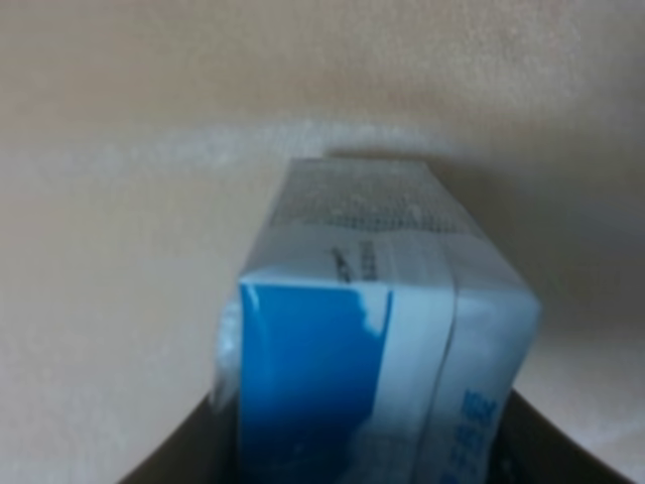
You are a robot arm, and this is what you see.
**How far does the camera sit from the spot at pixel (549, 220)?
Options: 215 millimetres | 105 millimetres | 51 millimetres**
215 millimetres

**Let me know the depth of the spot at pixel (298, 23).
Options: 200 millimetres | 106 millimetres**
200 millimetres

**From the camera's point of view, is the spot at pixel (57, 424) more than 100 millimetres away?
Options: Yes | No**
Yes

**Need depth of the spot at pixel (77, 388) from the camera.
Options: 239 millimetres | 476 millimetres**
239 millimetres

